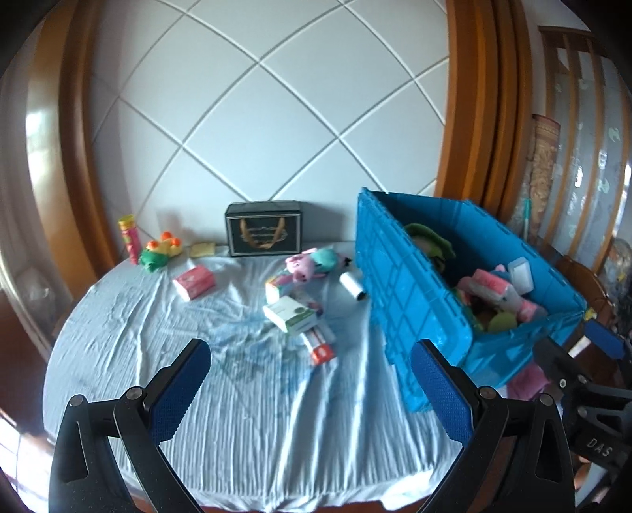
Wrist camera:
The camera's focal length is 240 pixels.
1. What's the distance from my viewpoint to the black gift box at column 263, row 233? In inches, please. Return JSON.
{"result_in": 33.1}
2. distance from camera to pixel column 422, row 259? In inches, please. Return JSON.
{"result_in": 13.7}
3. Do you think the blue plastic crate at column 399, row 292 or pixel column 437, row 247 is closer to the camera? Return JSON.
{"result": "blue plastic crate at column 399, row 292"}
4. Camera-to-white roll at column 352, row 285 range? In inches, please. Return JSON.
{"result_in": 28.2}
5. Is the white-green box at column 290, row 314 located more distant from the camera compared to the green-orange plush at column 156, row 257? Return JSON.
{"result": false}
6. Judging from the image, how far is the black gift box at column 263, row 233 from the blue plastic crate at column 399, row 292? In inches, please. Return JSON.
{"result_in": 22.4}
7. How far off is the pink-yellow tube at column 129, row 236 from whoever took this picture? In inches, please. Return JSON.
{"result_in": 29.6}
